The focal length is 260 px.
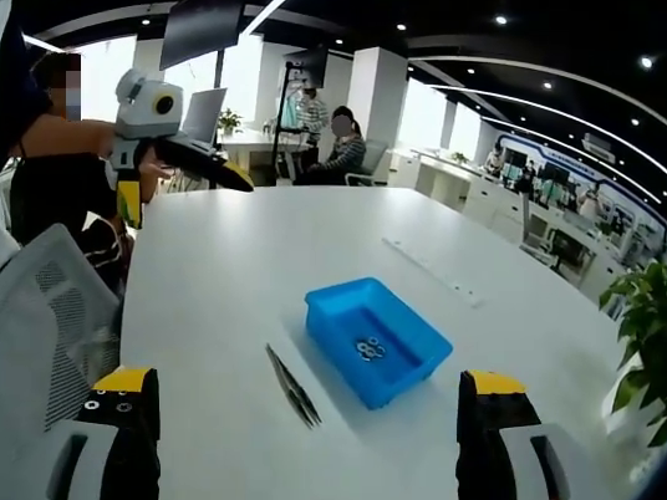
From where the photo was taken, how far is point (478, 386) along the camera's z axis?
0.278 feet

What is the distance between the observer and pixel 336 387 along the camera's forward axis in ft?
0.885

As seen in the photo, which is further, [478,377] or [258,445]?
[258,445]

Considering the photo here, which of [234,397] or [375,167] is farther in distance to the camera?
[375,167]

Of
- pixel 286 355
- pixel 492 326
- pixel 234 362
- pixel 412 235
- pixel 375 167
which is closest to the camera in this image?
pixel 234 362

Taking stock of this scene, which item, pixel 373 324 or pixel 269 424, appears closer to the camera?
pixel 269 424

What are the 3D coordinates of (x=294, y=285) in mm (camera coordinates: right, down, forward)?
(-65, 59, 430)

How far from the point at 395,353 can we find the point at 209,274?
32.0cm

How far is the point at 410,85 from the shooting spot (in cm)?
454.5

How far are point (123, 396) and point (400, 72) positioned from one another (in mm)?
5055

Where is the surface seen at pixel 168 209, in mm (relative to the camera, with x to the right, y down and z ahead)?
(-451, -115, 617)

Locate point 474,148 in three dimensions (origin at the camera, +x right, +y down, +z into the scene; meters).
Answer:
(3.700, -2.615, 5.760)

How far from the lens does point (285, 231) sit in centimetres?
60.4

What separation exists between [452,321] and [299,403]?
294 mm

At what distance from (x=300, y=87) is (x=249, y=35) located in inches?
112.48

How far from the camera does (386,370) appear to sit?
0.302 metres

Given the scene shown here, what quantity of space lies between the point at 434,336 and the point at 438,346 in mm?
14

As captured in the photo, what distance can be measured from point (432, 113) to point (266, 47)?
149.15 inches

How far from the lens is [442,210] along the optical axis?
3.456 feet

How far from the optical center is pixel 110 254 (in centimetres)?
70.2

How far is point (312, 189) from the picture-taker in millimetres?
973

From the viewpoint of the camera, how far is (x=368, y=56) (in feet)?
11.768

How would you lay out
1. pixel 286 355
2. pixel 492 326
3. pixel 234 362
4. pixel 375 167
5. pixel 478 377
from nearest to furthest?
pixel 478 377, pixel 234 362, pixel 286 355, pixel 492 326, pixel 375 167
